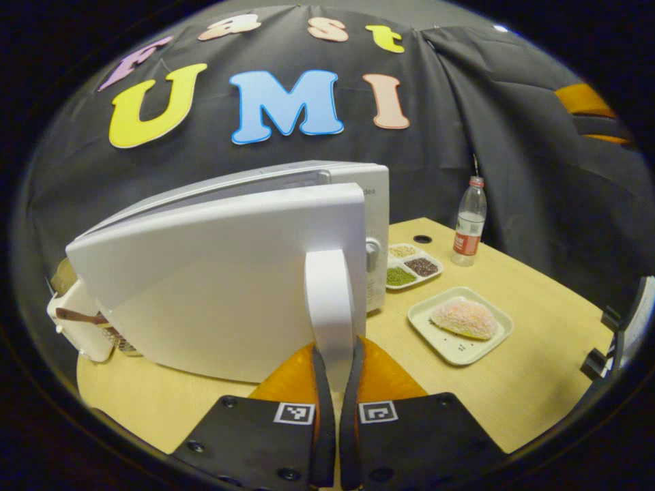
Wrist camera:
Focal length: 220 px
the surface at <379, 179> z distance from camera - 23 cm
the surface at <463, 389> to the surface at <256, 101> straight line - 85 cm
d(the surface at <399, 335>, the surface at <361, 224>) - 27 cm
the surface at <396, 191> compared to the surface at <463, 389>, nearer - the surface at <463, 389>
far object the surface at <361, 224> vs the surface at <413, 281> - the surface at <413, 281>
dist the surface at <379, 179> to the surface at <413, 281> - 27 cm
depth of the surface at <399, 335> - 30 cm
